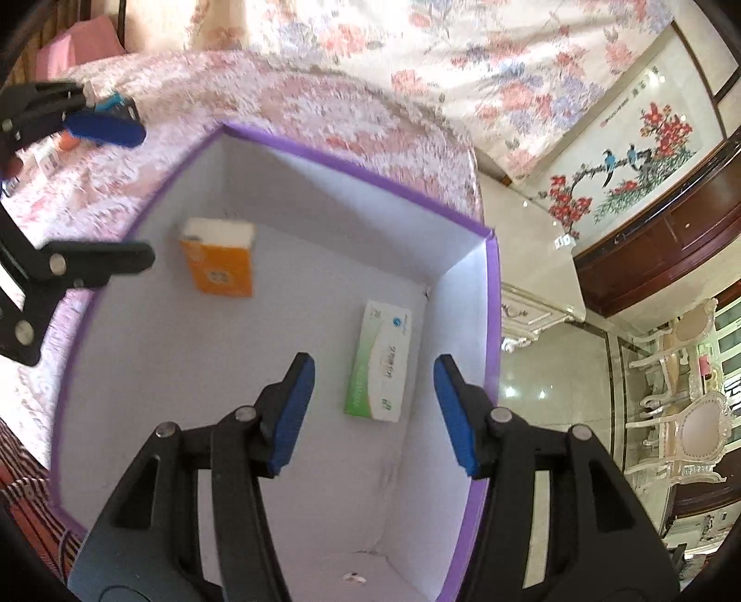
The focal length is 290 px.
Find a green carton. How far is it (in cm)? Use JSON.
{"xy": [382, 362], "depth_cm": 24.2}
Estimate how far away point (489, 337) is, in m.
0.180
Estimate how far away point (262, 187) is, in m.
0.233
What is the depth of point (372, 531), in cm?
18.5
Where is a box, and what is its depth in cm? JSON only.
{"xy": [492, 324], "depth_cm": 18.5}
